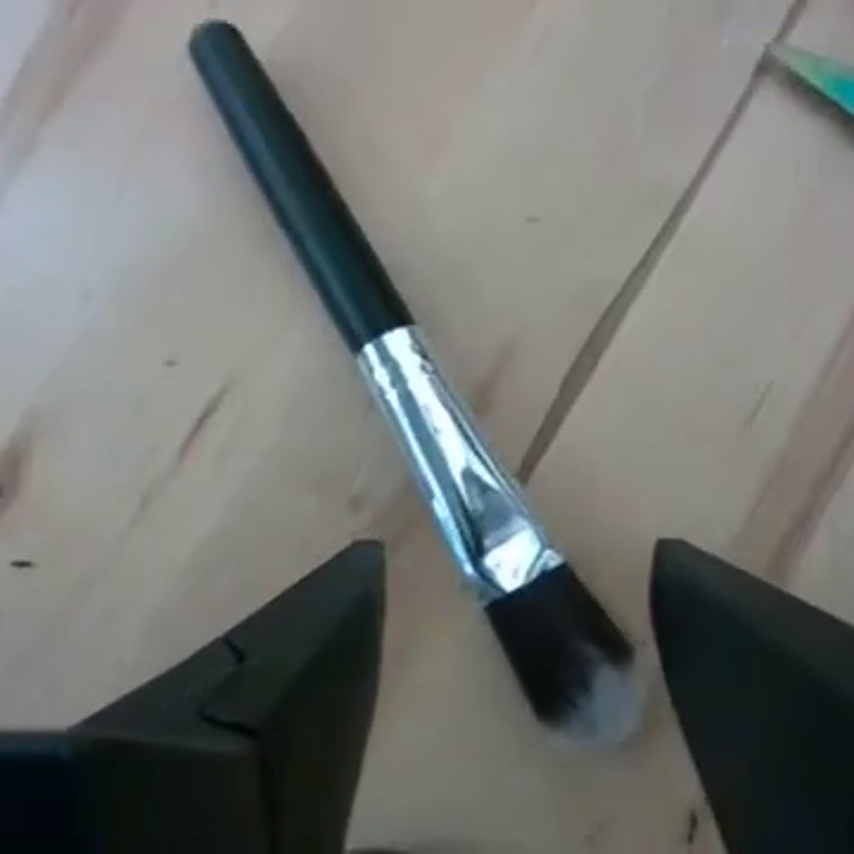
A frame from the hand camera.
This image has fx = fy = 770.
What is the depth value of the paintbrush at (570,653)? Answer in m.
0.116 m, roughly.

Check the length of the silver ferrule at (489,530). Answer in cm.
About 4.6 cm, I think.

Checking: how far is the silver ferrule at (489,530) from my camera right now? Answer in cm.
11.9 cm, roughly.

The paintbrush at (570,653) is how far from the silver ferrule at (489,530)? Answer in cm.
About 2.2 cm.

